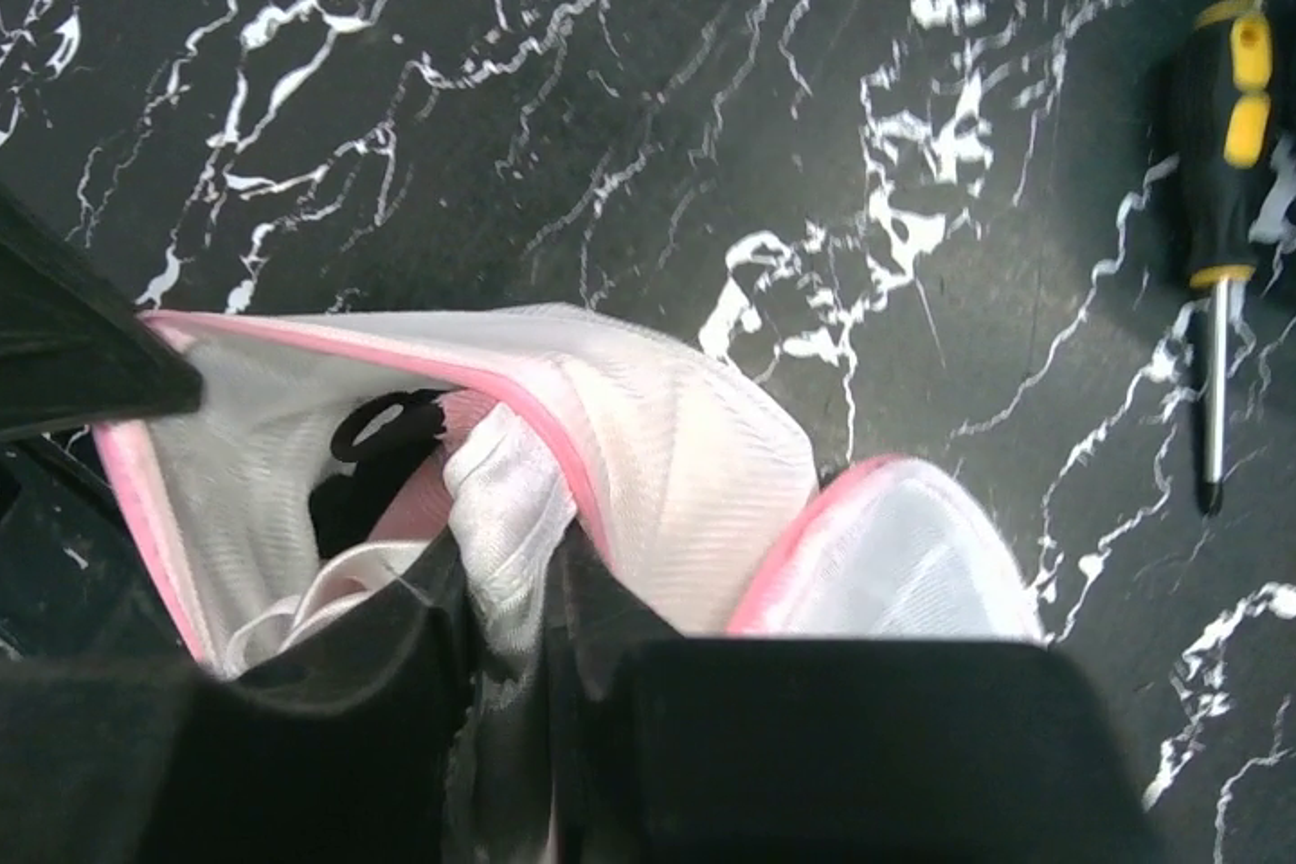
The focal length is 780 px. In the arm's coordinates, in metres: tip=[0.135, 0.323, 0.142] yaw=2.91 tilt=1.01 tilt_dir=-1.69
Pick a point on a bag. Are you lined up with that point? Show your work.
Bag: pixel (389, 427)
Going straight down, the gripper lands at: (591, 535)
Offset right in the picture ≈ -0.048 m
Offset up in the picture ≈ 0.031 m
Picture right, in the arm's axes = (cos(yaw), sin(yaw)) = (cos(2.91), sin(2.91)) = (-0.973, 0.230)
Picture up, in the arm's axes = (-sin(yaw), cos(yaw)) = (-0.230, -0.973)
Move = offset right · picture right + offset up · picture up = -0.048 · (-0.973, 0.230) + 0.031 · (-0.230, -0.973) = (0.040, -0.041) m
New position = tip + move = (0.135, 0.323) + (0.040, -0.041) = (0.175, 0.282) m
Length of the move = √(0.040² + (-0.041)²) = 0.057 m
Lined up (within 0.02 m)? 0.057 ≥ 0.02, so no
